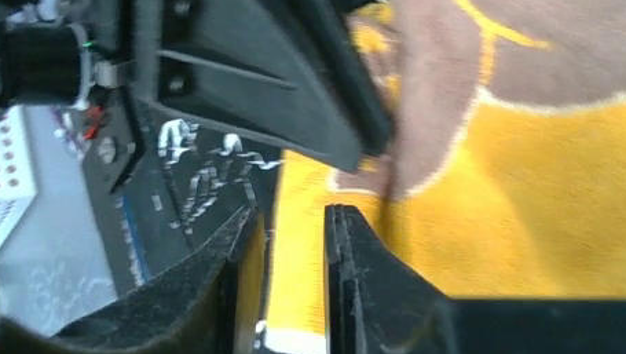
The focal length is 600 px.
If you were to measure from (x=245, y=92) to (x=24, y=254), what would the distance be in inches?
22.16

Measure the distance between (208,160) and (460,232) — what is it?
18.6 centimetres

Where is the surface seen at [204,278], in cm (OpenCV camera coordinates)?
(-1.7, 1.6, 9.4)

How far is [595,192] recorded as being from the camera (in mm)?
161

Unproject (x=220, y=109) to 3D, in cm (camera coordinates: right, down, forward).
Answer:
(-3.4, -2.5, 22.2)

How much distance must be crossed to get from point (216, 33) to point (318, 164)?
0.061 metres

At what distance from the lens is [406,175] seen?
8.38 inches

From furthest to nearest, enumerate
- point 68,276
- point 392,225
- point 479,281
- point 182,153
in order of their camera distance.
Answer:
point 68,276 > point 182,153 > point 392,225 > point 479,281

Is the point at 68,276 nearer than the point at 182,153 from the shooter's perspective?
No

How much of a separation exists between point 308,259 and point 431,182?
0.168 ft

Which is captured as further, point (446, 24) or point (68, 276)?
point (68, 276)

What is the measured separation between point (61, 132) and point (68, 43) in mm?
134

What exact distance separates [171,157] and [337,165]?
0.203 metres

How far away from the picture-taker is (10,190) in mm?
604

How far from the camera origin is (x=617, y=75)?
15.3 cm

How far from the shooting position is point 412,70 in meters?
0.202

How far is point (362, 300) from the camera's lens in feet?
0.275

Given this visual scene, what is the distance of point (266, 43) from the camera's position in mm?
198

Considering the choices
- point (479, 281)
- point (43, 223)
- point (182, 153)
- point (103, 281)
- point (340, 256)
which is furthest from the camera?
point (43, 223)

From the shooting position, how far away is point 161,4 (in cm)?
19.8

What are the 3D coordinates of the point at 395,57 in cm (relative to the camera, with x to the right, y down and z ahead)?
(2.9, -4.2, 20.9)

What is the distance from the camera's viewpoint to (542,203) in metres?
0.174

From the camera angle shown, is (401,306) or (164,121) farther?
(164,121)
